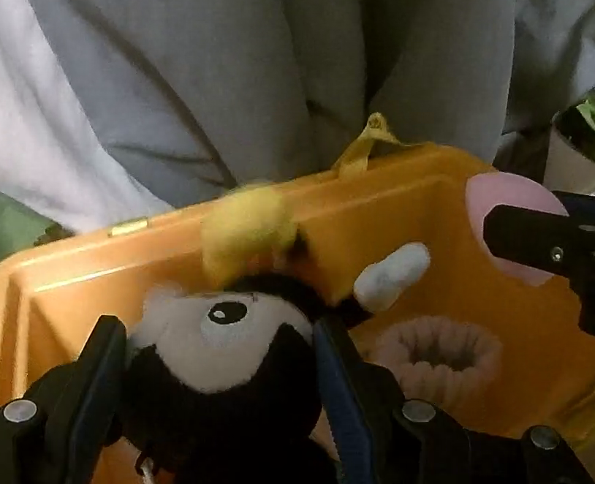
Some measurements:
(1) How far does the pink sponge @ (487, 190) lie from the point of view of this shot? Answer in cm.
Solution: 17.0 cm.
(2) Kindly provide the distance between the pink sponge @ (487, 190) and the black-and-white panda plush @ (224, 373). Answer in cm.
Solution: 12.6 cm.
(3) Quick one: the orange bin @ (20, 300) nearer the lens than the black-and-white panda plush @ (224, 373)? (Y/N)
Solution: N.
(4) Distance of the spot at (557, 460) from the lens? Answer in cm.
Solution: 6.8 cm.
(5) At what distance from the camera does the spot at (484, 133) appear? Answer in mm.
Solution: 318 mm.
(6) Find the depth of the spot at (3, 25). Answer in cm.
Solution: 21.0 cm.
